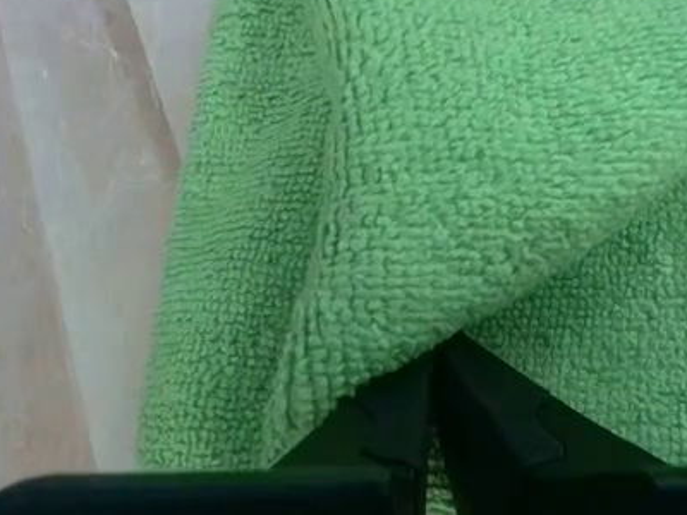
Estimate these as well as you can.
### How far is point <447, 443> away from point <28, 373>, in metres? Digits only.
0.106

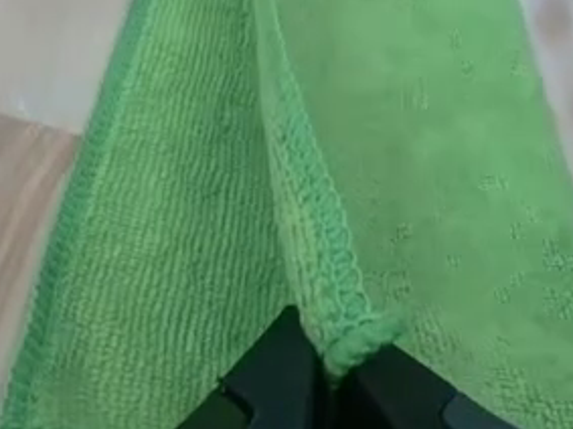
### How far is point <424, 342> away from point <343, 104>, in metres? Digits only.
0.077

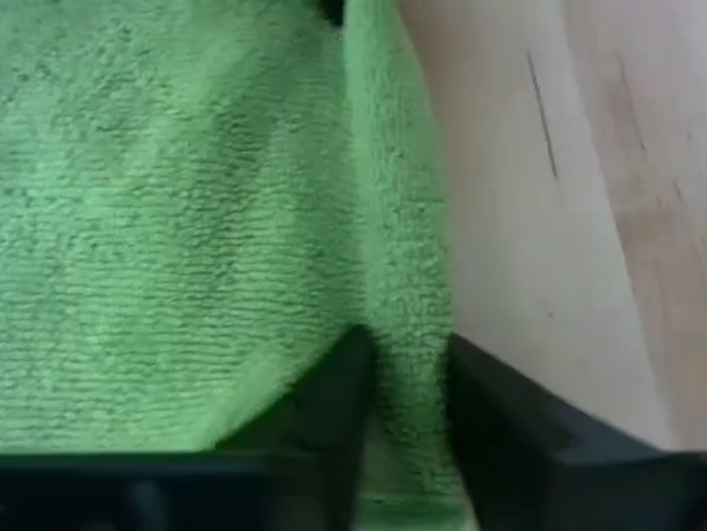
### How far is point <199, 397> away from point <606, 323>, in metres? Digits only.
0.085

